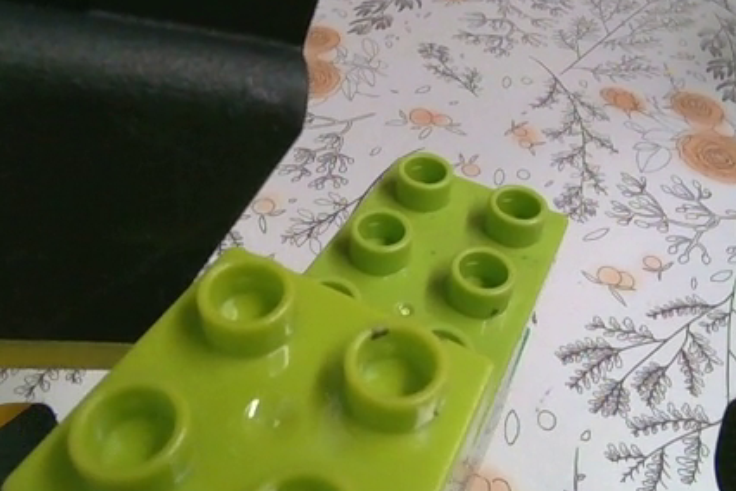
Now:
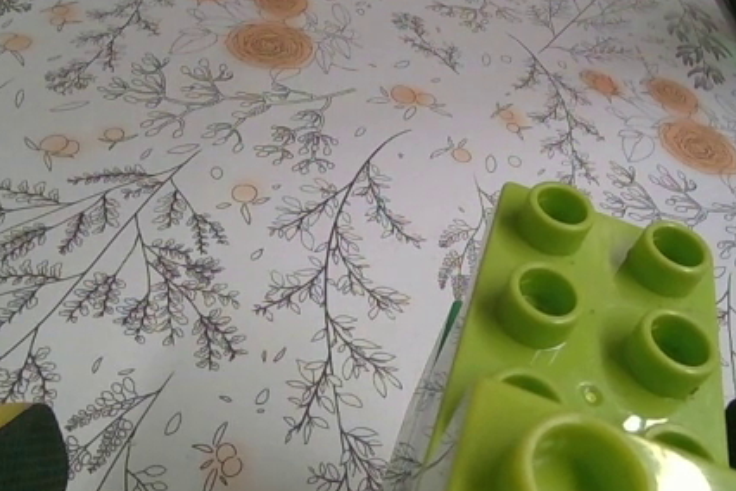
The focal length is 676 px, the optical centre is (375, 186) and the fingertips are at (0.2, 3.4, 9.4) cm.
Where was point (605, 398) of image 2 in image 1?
[415, 313]
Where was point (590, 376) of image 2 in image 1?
[410, 297]
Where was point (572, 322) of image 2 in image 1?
[398, 253]
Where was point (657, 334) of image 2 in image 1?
[471, 272]
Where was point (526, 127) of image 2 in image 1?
[539, 142]
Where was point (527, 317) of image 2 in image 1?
[360, 247]
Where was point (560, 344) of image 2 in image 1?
[393, 273]
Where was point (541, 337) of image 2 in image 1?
[373, 265]
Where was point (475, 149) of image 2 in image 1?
[485, 164]
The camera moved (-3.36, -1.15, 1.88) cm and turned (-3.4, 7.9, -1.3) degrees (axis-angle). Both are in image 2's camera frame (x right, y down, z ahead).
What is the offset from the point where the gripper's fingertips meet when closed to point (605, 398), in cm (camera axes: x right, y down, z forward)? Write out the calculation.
Match in image 1: (415, 313)
Lens distortion: small
Corrected for the turn = (415, 313) rotated by (3.4, -7.9, 1.3) degrees = (319, 272)
Disparity in x = 319 - 605 = -286 px
Pixels from centre = 319 - 375 = -56 px
Depth = (focal length · move right - pixels from centre · move ahead) / disparity = (676 · (-3.36) - (-56) · 1.88) / (-286) = (-2271.36 - (-105.28)) / (-286) = -2166.08 / (-286) = 7.6 cm
Right of the camera = (x - centre x) · depth / focal length = (605 - 375) · 7.6 / 676 = 2.6 cm
Down from the camera = (y - centre y) · depth / focal length = (398 - 186) · 7.6 / 676 = 2.4 cm
Offset = (right, down, depth) - fingertips = (2.6, 2.4, 7.6) - (0.2, 3.4, 9.4) = (2.4, -1.0, -1.8) cm
If I closed now, would that point be between the fingertips? maybe
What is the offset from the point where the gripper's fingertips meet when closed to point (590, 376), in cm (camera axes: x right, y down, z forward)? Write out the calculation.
Match in image 1: (410, 297)
Lens distortion: small
Corrected for the turn = (410, 297) rotated by (3.4, -7.9, 1.3) degrees = (315, 256)
Disparity in x = 315 - 590 = -275 px
Pixels from centre = 315 - 375 = -60 px
Depth = (focal length · move right - pixels from centre · move ahead) / disparity = (676 · (-3.36) - (-60) · 1.88) / (-275) = (-2271.36 - (-112.8)) / (-275) = -2158.56 / (-275) = 7.8 cm
Right of the camera = (x - centre x) · depth / focal length = (590 - 375) · 7.8 / 676 = 2.5 cm
Down from the camera = (y - centre y) · depth / focal length = (376 - 186) · 7.8 / 676 = 2.2 cm
Offset = (right, down, depth) - fingertips = (2.5, 2.2, 7.8) - (0.2, 3.4, 9.4) = (2.3, -1.2, -1.6) cm
If I closed now, would that point be between the fingertips? maybe
